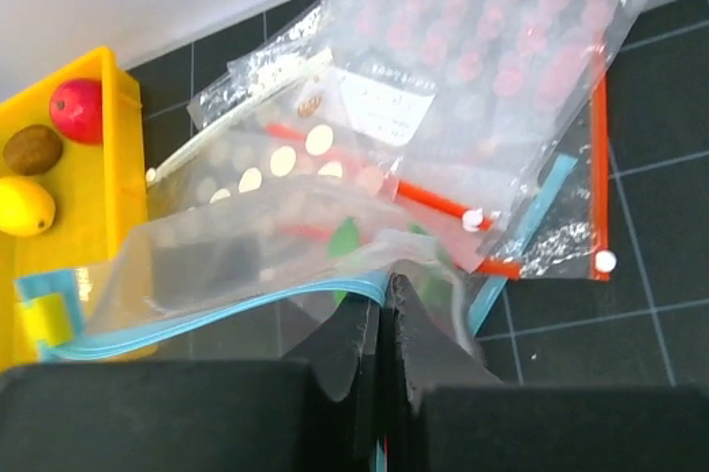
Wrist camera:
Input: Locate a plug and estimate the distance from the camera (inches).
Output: There isn't a plug in this view.
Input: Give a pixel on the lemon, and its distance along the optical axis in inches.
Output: (17,205), 24.0 inches
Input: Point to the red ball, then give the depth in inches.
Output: (78,108), 23.3 inches
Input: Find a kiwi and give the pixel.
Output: (34,149)
